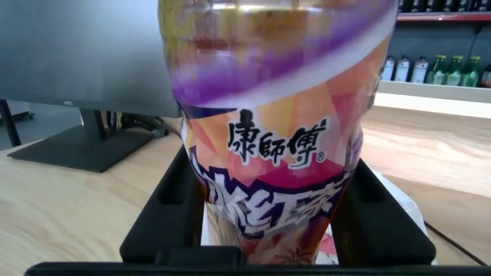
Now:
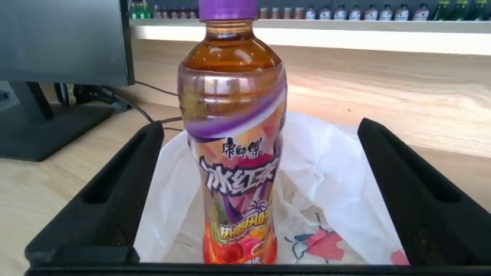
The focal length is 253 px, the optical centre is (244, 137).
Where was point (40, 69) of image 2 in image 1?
[109, 101]
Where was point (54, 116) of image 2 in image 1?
[107, 138]
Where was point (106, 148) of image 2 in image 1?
[151, 165]
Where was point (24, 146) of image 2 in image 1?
[88, 159]
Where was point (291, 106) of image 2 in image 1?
hidden
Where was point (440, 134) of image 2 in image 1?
[422, 168]
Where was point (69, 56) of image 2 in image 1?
[134, 93]
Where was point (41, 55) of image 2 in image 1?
[112, 91]
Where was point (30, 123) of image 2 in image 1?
[88, 142]
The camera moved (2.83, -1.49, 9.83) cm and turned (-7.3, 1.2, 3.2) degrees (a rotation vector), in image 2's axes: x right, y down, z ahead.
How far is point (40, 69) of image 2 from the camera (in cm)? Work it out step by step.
Same point in image 1: (109, 101)
Lens distortion: small
Corrected for the turn = (109, 101) rotated by (7.3, -1.2, -3.2) degrees = (96, 75)
Disparity in x = 96 − 40 = 56 px
Pixels from centre = 96 − 244 = -148 px
Depth = (focal length × move right − pixels from centre × move ahead) / disparity = (253 × 2.83 − (-148) × 9.83) / 56 = (715.99 − (-1454.84)) / 56 = 2170.83 / 56 = 38.8 cm
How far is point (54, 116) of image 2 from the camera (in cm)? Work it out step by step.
Same point in image 1: (107, 138)
Lens distortion: small
Corrected for the turn = (107, 138) rotated by (7.3, -1.2, -3.2) degrees = (99, 113)
Disparity in x = 99 − 54 = 45 px
Pixels from centre = 99 − 244 = -145 px
Depth = (focal length × move right − pixels from centre × move ahead) / disparity = (253 × 2.83 − (-145) × 9.83) / 45 = (715.99 − (-1425.35)) / 45 = 2141.34 / 45 = 47.6 cm
